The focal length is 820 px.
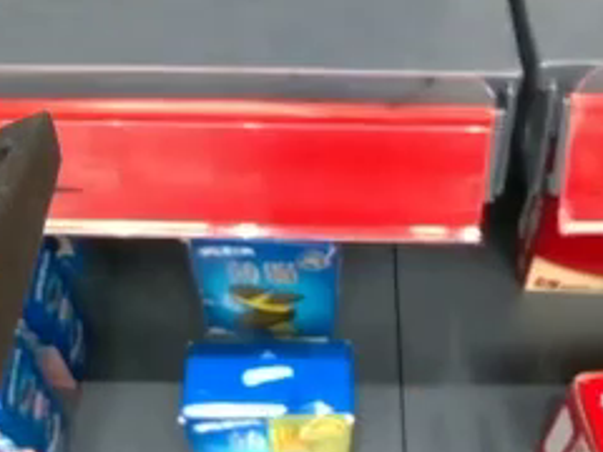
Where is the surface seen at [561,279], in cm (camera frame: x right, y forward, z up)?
(20.9, 65.8, -4.3)

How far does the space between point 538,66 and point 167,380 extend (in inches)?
18.73

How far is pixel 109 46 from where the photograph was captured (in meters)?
0.232

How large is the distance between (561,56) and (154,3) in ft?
0.392

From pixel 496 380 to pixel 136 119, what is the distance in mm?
467

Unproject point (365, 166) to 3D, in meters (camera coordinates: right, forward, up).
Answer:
(0.018, 0.233, 0.017)

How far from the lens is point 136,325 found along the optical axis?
2.183 feet

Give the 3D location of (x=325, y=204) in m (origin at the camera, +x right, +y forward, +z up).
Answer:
(0.007, 0.242, 0.007)

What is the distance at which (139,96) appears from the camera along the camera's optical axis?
9.02 inches

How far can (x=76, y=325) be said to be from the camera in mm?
645

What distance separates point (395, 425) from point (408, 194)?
1.332 ft

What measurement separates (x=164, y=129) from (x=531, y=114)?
10.4cm

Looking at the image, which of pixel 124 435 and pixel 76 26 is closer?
pixel 76 26

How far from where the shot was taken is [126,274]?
2.260 ft

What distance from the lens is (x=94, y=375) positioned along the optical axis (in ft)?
2.113

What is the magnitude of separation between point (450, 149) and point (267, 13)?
0.220 ft

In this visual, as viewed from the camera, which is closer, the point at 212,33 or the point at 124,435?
the point at 212,33

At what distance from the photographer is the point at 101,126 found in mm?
228

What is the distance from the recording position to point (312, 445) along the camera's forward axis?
0.534 meters

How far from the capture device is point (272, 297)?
0.585 meters
